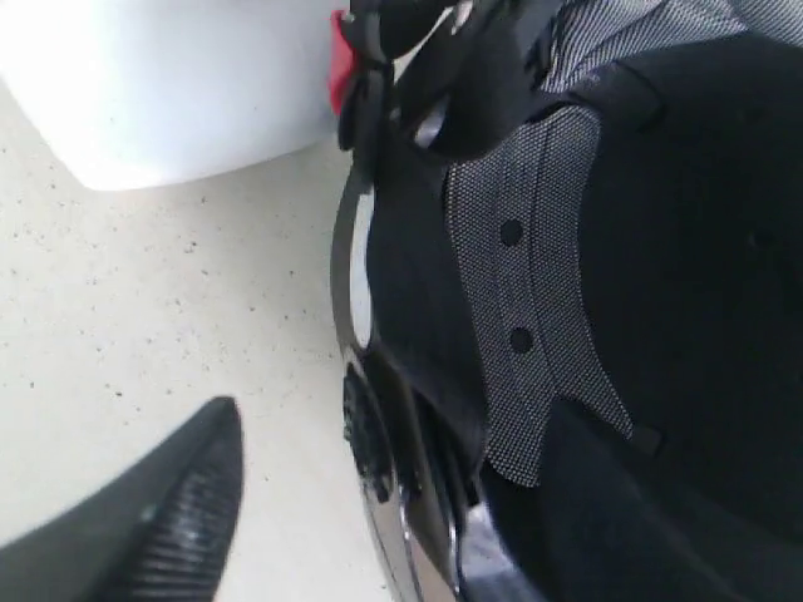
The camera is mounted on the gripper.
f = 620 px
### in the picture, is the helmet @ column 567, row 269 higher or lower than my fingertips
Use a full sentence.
In the picture, the helmet @ column 567, row 269 appears higher than the fingertips.

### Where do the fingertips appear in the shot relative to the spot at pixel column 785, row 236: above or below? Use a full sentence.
The fingertips appear below the spot at pixel column 785, row 236 in the shot.

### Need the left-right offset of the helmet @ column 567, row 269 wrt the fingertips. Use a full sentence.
To line the gripper up with the helmet @ column 567, row 269, it needs to move 82 millimeters to the right.

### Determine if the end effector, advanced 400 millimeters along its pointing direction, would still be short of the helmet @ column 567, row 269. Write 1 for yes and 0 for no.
0

